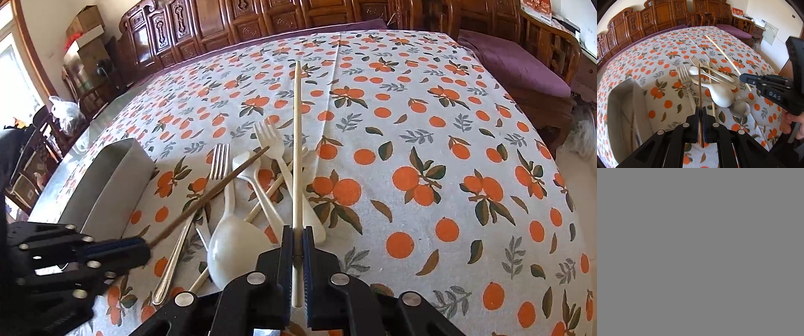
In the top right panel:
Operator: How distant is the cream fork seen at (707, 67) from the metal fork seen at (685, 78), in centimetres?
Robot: The direct distance between the metal fork seen at (685, 78) and the cream fork seen at (707, 67) works out to 7.3cm.
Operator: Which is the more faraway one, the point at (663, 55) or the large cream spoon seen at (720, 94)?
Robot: Of the point at (663, 55) and the large cream spoon seen at (720, 94), the one farther from the camera is the point at (663, 55).
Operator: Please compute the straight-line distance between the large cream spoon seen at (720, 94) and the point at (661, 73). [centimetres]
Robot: The 3D distance between the large cream spoon seen at (720, 94) and the point at (661, 73) comes to 18.4cm.
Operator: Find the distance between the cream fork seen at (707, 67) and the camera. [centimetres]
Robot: The estimated depth of the cream fork seen at (707, 67) from the camera is 23.6cm.
